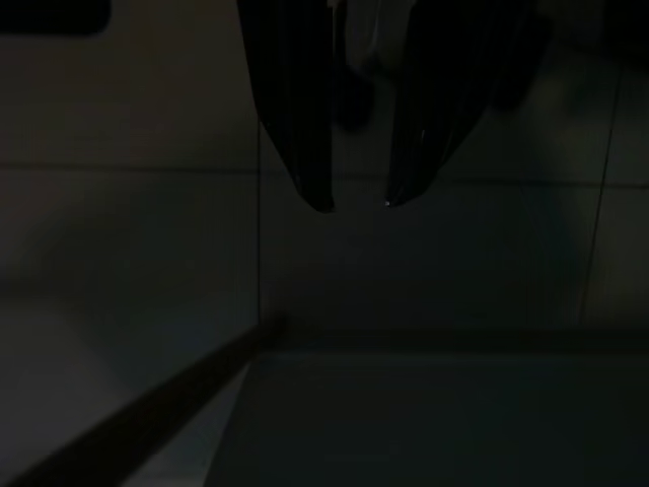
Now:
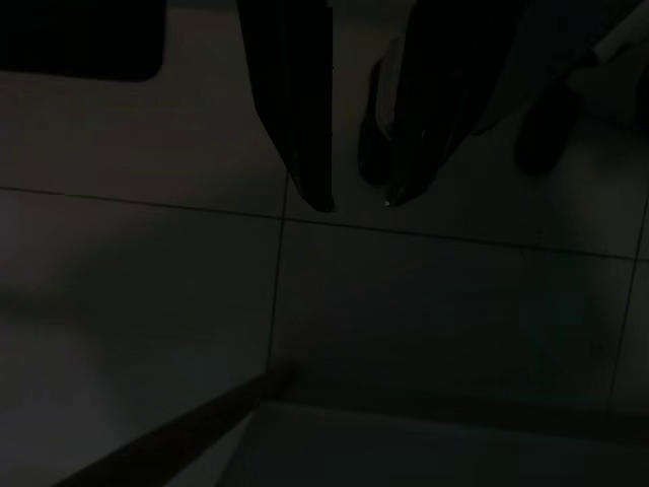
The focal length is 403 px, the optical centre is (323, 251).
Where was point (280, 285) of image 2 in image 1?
[262, 240]
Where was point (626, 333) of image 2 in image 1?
[594, 256]
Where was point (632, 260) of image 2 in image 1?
[599, 185]
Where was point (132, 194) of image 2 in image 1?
[98, 159]
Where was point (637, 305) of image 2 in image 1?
[603, 229]
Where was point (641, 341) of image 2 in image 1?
[607, 262]
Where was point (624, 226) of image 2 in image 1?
[591, 154]
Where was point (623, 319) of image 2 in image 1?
[591, 242]
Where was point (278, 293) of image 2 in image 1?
[261, 248]
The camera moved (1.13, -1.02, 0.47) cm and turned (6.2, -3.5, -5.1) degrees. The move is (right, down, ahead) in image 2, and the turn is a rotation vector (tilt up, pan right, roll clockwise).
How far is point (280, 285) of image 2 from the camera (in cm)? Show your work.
Match in image 1: (262, 240)
Lens distortion: small
Without the rotation = (262, 240) rotated by (-6.2, 3.5, 5.1) degrees = (286, 279)
Shift in x = 286 − 280 = 6 px, too small to triangulate
Depth ≈ 67.5 cm
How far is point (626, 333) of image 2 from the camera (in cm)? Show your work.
Match in image 1: (594, 256)
Lens distortion: small
Without the rotation = (594, 256) rotated by (-6.2, 3.5, 5.1) degrees = (631, 328)
Shift in x = 631 − 626 = 5 px, too small to triangulate
Depth ≈ 64.9 cm
